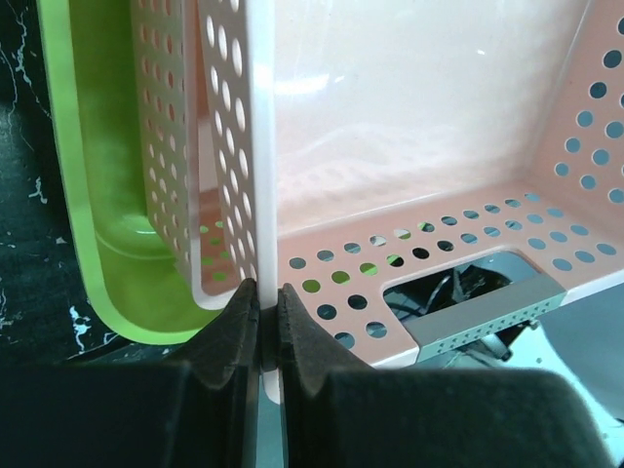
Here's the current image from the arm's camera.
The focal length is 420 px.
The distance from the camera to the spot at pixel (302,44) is 6.9 in.
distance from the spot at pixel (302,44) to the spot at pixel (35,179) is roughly 6.3 in
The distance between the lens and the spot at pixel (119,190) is 9.9 in.
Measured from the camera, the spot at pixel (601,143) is 9.2 in away.
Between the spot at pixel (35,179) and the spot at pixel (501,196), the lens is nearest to the spot at pixel (35,179).
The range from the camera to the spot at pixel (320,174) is 8.4 in.
